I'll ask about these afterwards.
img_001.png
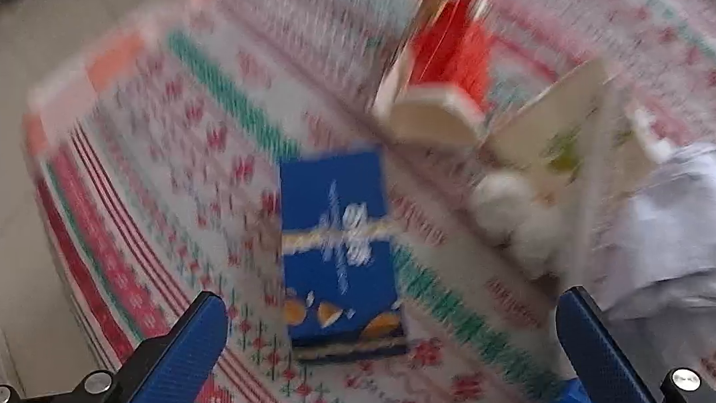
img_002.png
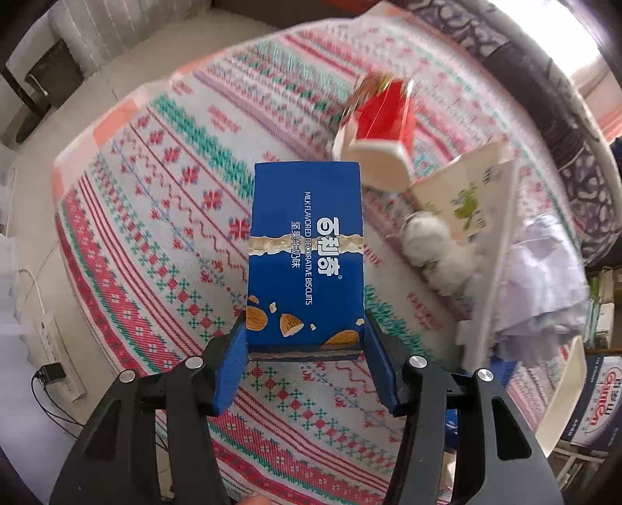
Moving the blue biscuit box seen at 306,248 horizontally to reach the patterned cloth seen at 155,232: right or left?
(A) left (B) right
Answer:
(A)
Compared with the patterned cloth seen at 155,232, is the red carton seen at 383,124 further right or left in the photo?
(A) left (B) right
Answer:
(B)
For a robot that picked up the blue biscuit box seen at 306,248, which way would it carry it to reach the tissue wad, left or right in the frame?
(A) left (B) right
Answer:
(B)
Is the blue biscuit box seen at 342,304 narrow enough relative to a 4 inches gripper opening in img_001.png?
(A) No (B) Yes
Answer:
(B)
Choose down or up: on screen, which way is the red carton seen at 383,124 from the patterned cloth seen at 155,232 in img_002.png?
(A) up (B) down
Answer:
(A)
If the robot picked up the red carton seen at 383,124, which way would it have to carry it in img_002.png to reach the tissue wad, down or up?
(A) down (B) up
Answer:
(A)
